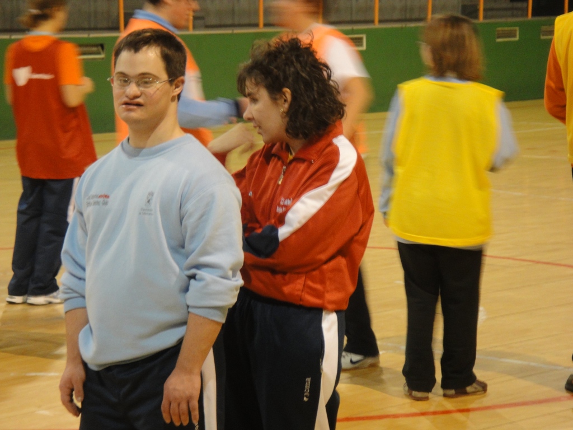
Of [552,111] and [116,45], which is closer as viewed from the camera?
[116,45]

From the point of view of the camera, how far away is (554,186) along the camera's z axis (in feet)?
51.7

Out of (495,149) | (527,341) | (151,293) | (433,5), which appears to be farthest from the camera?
(433,5)

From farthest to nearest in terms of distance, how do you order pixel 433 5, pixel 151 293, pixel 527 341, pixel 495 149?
pixel 433 5, pixel 527 341, pixel 495 149, pixel 151 293

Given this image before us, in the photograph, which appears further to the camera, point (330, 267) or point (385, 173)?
point (385, 173)

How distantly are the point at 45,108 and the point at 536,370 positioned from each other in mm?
3260

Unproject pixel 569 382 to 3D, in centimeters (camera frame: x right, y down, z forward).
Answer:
(120, 71, 681)

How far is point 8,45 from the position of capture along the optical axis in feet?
71.6

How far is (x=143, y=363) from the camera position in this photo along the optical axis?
366 centimetres

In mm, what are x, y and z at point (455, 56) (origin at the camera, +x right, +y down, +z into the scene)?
(653, -612, 6189)

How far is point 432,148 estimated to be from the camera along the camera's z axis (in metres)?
6.32

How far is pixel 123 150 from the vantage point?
379 cm

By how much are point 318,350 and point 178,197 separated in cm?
86

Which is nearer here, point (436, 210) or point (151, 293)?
point (151, 293)

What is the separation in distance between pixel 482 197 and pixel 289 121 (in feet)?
7.78

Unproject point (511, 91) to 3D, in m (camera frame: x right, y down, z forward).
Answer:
(4.30, -2.36, 30.60)

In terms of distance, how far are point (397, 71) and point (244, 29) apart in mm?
3455

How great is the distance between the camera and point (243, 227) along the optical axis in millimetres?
4291

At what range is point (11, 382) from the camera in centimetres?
702

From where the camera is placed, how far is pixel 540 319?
844cm

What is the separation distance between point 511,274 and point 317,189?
617 centimetres

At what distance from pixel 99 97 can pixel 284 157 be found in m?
18.8

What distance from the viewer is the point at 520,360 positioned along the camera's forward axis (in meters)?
7.45
